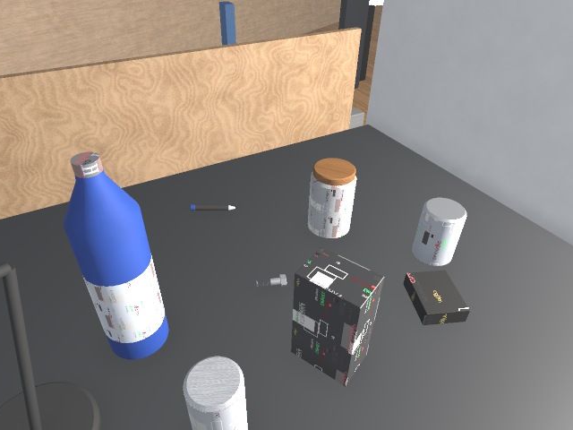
The distance between the lens and the bolt at pixel [273, 281] is 28.2 in.
Looking at the spot at pixel [122, 417] and the jar at pixel [331, 197], what sits nearer the lens is the spot at pixel [122, 417].
From the viewpoint of this photo, the can at pixel [439, 231] is 28.5 in away.
The estimated depth of the box at pixel [435, 297] from the camera is 26.6 in.
From the viewpoint, the spot at pixel [344, 197] is farther than the spot at pixel [12, 388] by approximately 8.0 in.
From the viewpoint of this photo, the spot at pixel [372, 320] is 22.1 in away.
